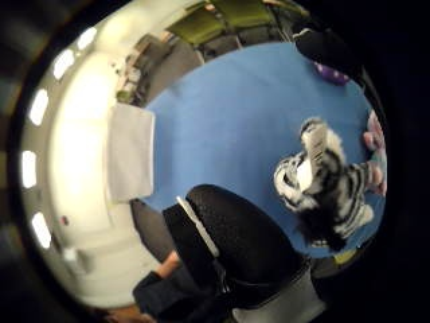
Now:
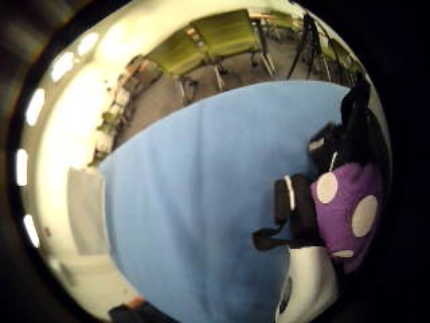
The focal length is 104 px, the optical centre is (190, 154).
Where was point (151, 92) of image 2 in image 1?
[165, 66]
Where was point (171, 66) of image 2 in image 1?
[193, 36]
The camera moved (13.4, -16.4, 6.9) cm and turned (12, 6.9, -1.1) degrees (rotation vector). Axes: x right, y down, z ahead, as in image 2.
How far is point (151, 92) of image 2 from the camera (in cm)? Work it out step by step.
Same point in image 1: (165, 66)
Lens distortion: too large to triangulate
Estimated depth ≈ 219.9 cm
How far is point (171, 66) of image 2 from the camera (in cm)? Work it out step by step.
Same point in image 1: (193, 36)
Lens distortion: too large to triangulate
Estimated depth ≈ 88.7 cm
